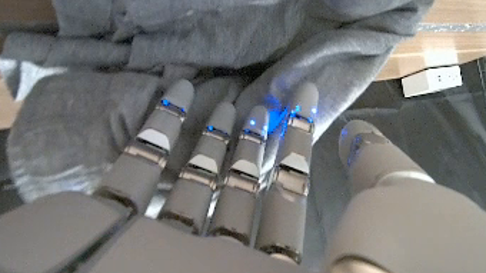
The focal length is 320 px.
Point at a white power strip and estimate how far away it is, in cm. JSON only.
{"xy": [438, 79], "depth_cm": 74.3}
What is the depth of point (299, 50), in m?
0.159
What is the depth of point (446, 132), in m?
0.853
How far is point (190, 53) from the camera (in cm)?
14.8
